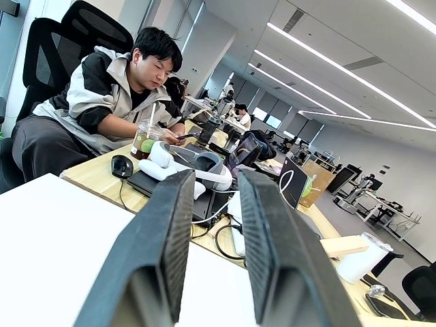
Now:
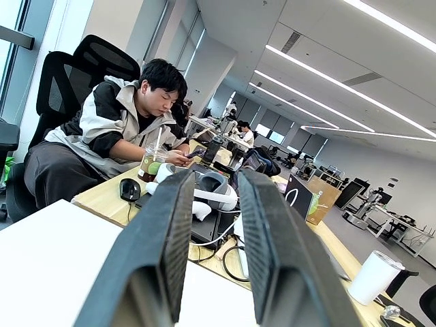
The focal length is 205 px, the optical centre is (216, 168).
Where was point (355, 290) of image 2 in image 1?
[343, 269]
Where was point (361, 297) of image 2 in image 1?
[349, 276]
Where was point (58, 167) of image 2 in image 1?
[45, 141]
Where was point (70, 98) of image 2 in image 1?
[59, 70]
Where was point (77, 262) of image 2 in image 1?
[65, 236]
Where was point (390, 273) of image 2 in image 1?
[377, 254]
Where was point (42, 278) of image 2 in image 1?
[28, 251]
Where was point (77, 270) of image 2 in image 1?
[65, 244]
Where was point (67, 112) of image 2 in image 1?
[56, 85]
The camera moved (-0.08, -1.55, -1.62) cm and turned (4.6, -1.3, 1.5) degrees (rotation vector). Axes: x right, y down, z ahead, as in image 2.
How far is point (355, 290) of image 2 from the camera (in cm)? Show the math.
Same point in image 1: (343, 269)
Lens distortion: small
With the camera's turn undone = (343, 269) rotated by (-4.6, 1.3, -1.5) degrees = (358, 288)
Disparity in x = 358 - 355 = 3 px, too small to triangulate
Depth ≈ 72.1 cm
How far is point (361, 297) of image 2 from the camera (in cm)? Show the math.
Same point in image 1: (349, 276)
Lens distortion: small
With the camera's turn undone = (349, 276) rotated by (-4.6, 1.3, -1.5) degrees = (365, 296)
Disparity in x = 365 - 361 = 4 px, too small to triangulate
Depth ≈ 70.8 cm
